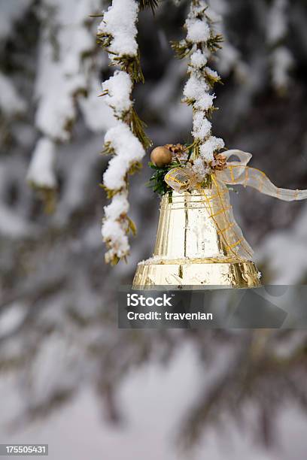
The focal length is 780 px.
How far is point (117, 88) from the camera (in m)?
0.486
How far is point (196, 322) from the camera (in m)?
0.535
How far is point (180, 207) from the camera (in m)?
0.558
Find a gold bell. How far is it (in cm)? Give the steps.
Location: (198, 244)
Edges: (138, 265), (244, 240)
Apparent size = √((244 - 138)² + (265 - 240)²) = 109 px
Actual size ≈ 7.7 cm
Depth = focal length × actual size / apparent size = 780 × 7.7 / 109 = 55.1 cm
